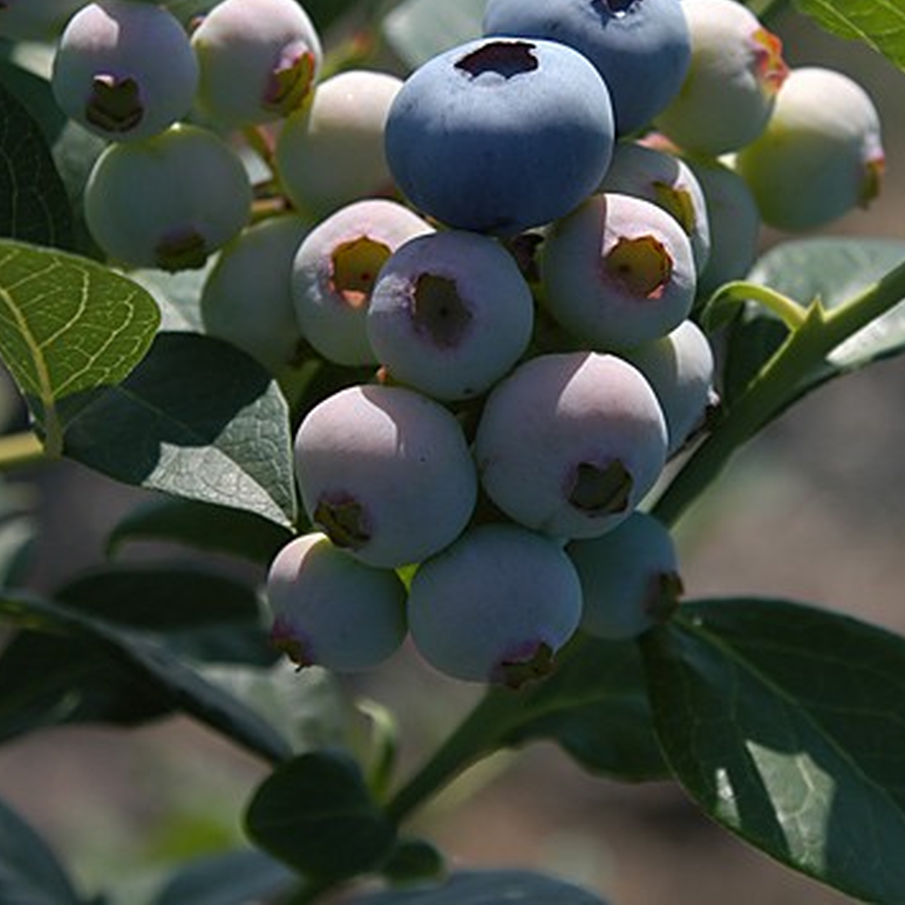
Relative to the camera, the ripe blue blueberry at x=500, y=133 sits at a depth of 21.6 centimeters.
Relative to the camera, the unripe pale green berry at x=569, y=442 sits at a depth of 21.8 centimeters.
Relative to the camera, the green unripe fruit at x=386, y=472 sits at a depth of 21.6 centimeters.
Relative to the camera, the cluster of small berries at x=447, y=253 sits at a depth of 21.8 centimeters.
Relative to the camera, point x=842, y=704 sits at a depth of 25.5 centimeters.
